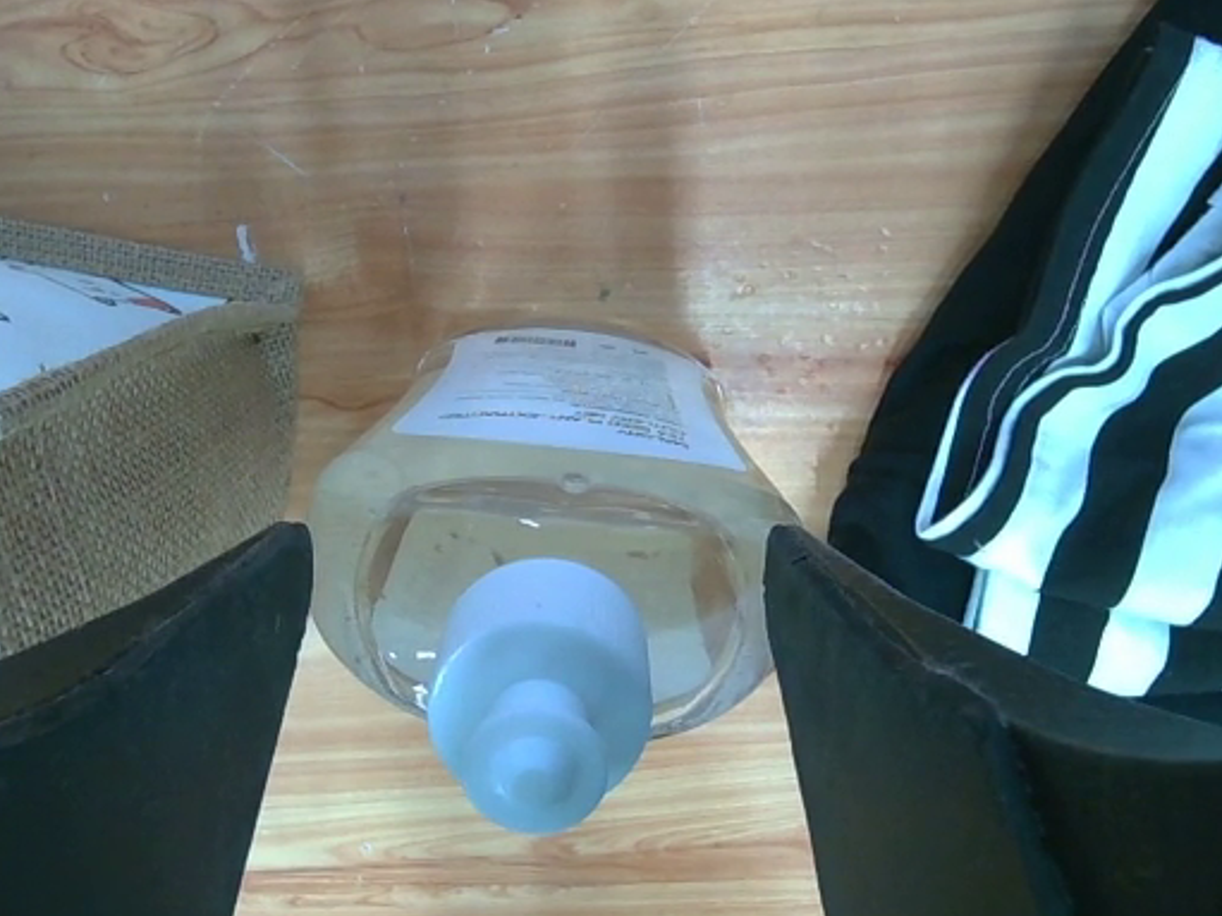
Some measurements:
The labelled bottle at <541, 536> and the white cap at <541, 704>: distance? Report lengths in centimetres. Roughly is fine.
My estimate is 4 cm.
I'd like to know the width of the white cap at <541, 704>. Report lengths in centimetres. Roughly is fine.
I'd put it at 3 cm.
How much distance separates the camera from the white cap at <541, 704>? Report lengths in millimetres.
116 mm, roughly.
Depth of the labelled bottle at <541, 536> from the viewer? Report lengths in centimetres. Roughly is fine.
Approximately 15 cm.
